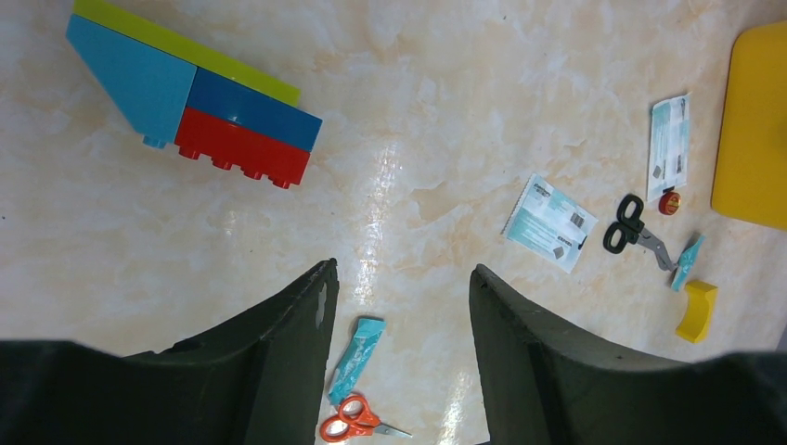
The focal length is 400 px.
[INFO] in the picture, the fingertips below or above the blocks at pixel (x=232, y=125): Below.
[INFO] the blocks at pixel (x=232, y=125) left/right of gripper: Left.
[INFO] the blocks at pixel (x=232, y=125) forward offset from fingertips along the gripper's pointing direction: 0.082 meters.
